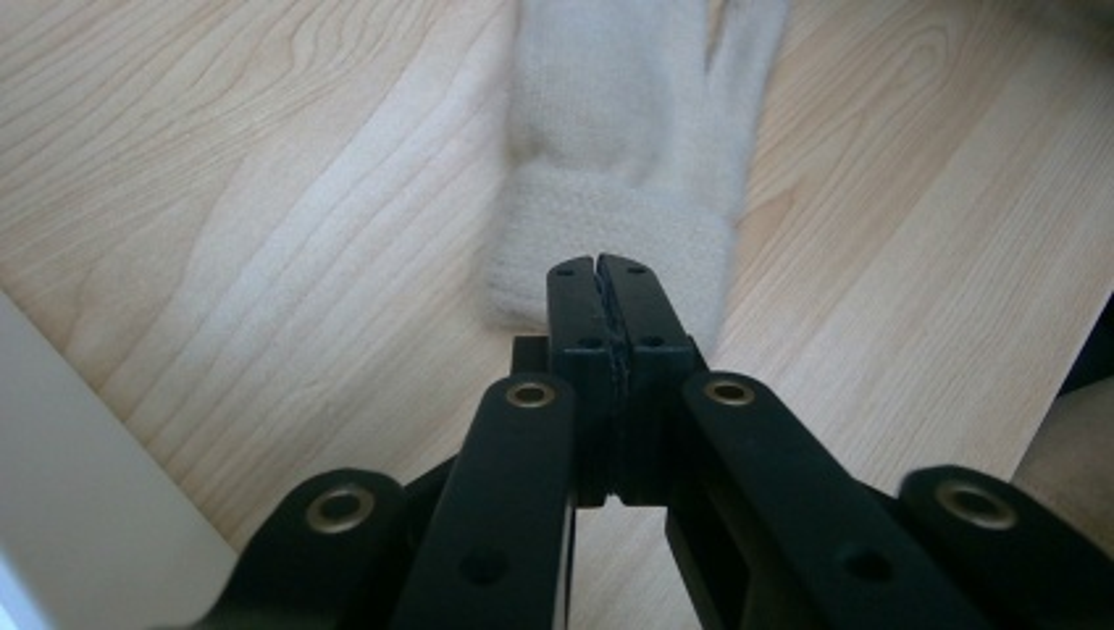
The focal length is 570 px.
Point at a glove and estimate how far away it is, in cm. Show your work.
Location: (637, 85)
Endpoints: (511, 145), (745, 174)
Span in pixels = √((745 − 511)² + (174 − 145)²) = 236 px
Actual span ≈ 8.3 cm
Distance = focal length × actual span / span in pixels = 570 × 8.3 / 236 = 20.0 cm
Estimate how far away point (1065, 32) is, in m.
0.259
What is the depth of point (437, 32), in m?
0.204
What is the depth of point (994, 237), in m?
0.222
